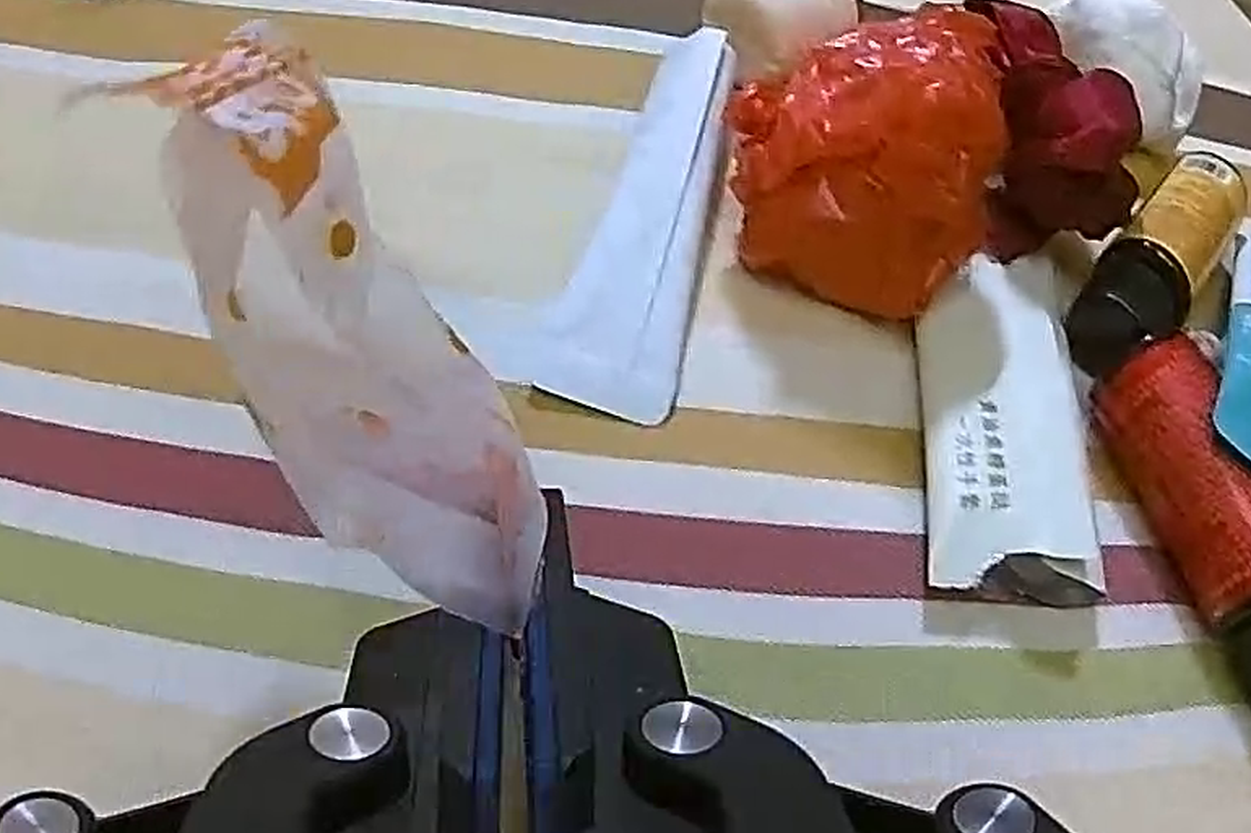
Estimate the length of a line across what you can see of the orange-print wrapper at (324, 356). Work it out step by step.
Actual span ≈ 2.3 cm
Endpoints: (246, 402), (426, 299)
Span in the image = √((426 − 246)² + (402 − 299)²) = 207 px
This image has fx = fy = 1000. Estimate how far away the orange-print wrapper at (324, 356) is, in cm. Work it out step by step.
Distance from the camera = focal length × actual span ÷ span in the image = 1000 × 2.3 ÷ 207 = 11.1 cm
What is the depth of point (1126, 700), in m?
0.128
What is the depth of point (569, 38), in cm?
23.0
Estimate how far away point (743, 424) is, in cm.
16.1
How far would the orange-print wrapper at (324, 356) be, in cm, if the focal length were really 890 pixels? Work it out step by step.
Distance from the camera = focal length × actual span ÷ span in the image = 890 × 2.3 ÷ 207 = 9.9 cm
